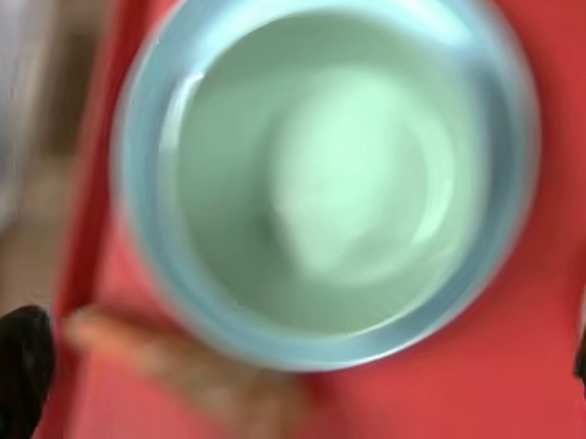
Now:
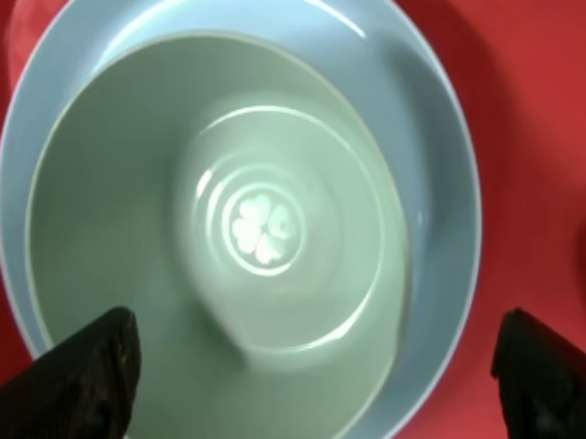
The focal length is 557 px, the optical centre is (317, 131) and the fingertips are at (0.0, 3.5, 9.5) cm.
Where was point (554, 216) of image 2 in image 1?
[566, 226]
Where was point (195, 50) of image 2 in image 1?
[349, 26]
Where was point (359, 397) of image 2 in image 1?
[380, 316]
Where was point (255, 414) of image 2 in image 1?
[289, 305]
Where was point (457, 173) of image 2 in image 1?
[506, 171]
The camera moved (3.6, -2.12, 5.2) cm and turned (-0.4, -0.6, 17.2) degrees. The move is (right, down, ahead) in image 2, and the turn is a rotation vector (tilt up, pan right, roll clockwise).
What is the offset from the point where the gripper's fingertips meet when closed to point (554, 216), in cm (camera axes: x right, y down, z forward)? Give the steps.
Same point in image 1: (566, 226)
Lens distortion: small
With the camera's turn undone = (566, 226) rotated by (0.4, 0.6, -17.2) degrees = (589, 143)
Shift in y = 143 − 216 = -73 px
Pixels from centre = 143 − 131 = 12 px
Depth = (focal length × move down − pixels from centre × move ahead) ÷ shift = (557 × (-2.12) − 12 × 5.2) ÷ (-73) = (-1180.84 − 62.4) ÷ (-73) = -1243.24 ÷ (-73) = 17.0 cm
Right of the camera = (x − centre x) × depth ÷ focal length = (554 − 317) × 17.0 ÷ 557 = 7.2 cm
Down from the camera = (y − centre y) × depth ÷ focal length = (216 − 131) × 17.0 ÷ 557 = 2.6 cm
From the fingertips = (right, down, depth) − fingertips = (7.2, 2.6, 17.0) − (0.0, 3.5, 9.5) = (7.2, -0.9, 7.5) cm
Would closing now pinch that exact spot? no
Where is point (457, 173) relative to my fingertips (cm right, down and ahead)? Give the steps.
Same point in image 1: (506, 171)
Lens distortion: small
With the camera's turn undone = (506, 171) rotated by (0.4, 0.6, -17.2) degrees = (515, 109)
Shift in y = 109 − 173 = -64 px
Pixels from centre = 109 − 131 = -22 px
Depth = (focal length × move down − pixels from centre × move ahead) ÷ shift = (557 × (-2.12) − (-22) × 5.2) ÷ (-64) = (-1180.84 − (-114.4)) ÷ (-64) = -1066.44 ÷ (-64) = 16.7 cm
Right of the camera = (x − centre x) × depth ÷ focal length = (457 − 317) × 16.7 ÷ 557 = 4.2 cm
Down from the camera = (y − centre y) × depth ÷ focal length = (173 − 131) × 16.7 ÷ 557 = 1.3 cm
From the fingertips = (right, down, depth) − fingertips = (4.2, 1.3, 16.7) − (0.0, 3.5, 9.5) = (4.2, -2.2, 7.2) cm
Would closing now pinch that exact spot? no
